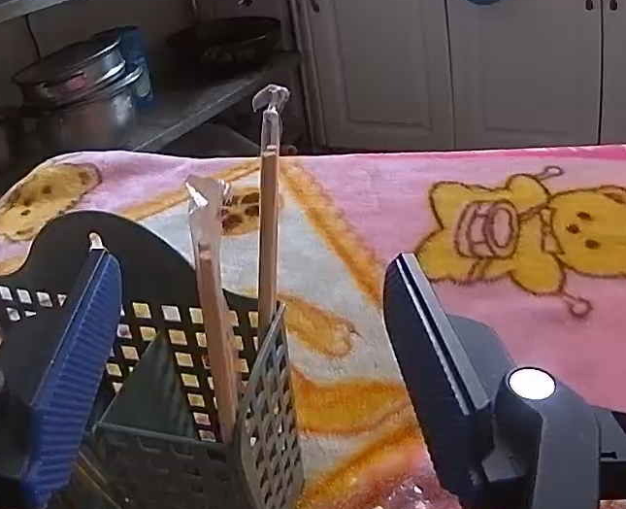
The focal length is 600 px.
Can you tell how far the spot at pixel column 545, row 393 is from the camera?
Roughly 8.3 cm

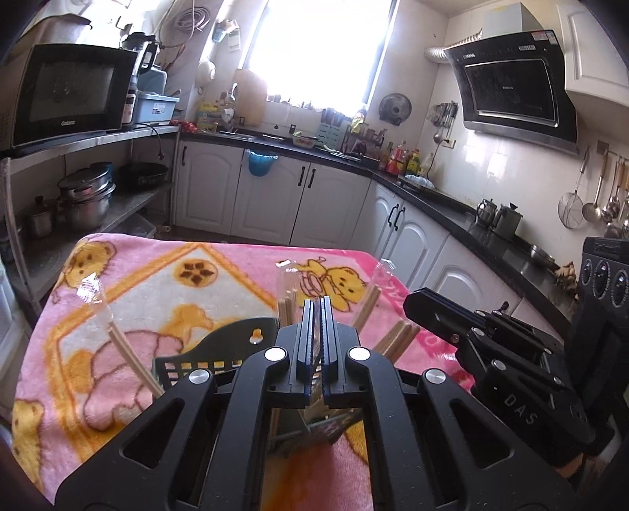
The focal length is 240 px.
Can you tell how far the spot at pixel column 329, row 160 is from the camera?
Roughly 140.1 cm

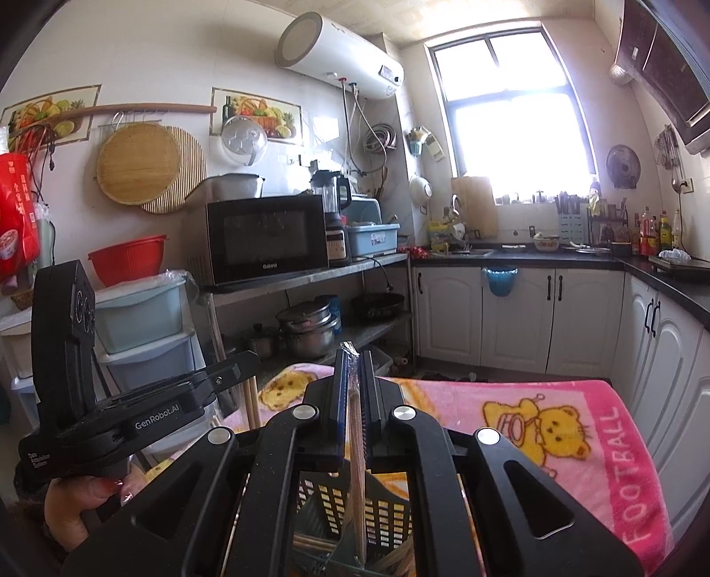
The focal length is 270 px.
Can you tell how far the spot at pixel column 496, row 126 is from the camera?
Roughly 157.2 cm

